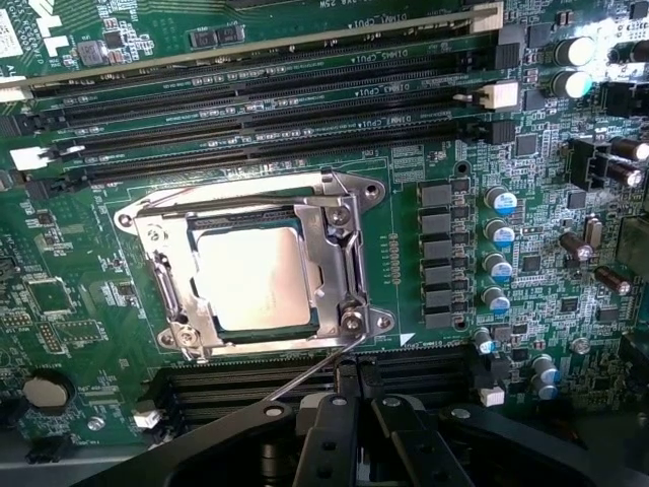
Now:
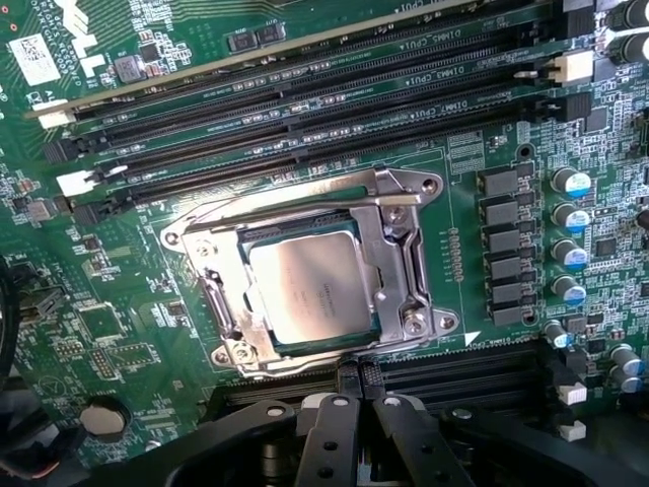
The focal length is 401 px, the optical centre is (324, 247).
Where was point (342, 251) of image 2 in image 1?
[286, 246]
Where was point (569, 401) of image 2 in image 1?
[488, 403]
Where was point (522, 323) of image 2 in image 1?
[453, 328]
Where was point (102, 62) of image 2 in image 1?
[66, 43]
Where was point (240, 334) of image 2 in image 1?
[186, 318]
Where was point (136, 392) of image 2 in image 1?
[81, 367]
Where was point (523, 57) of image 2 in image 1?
[463, 81]
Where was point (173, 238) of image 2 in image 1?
[127, 221]
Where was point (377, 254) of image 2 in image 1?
[319, 252]
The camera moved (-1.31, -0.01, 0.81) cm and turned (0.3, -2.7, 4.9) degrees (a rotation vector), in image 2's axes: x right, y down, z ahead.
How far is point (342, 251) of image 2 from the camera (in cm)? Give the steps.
In image 1: (286, 246)
Lens distortion: small
Without the rotation = (286, 246) rotated by (-0.3, 2.7, -4.9) degrees = (305, 251)
Disparity in x = 305 - 342 = -37 px
Pixels from centre = 305 - 324 = -19 px
Depth = (focal length × move right - pixels from centre × move ahead) / disparity = (401 × (-1.31) - (-19) × 0.81) / (-37) = (-525.31 - (-15.39)) / (-37) = -509.92 / (-37) = 13.8 cm
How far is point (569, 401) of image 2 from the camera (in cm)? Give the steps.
In image 1: (488, 403)
Lens distortion: small
Without the rotation = (488, 403) rotated by (-0.3, 2.7, -4.9) degrees = (524, 393)
Disparity in x = 524 - 569 = -45 px
Pixels from centre = 524 - 324 = 200 px
Depth = (focal length × move right - pixels from centre × move ahead) / disparity = (401 × (-1.31) - 200 × 0.81) / (-45) = (-525.31 - 162) / (-45) = -687.31 / (-45) = 15.3 cm
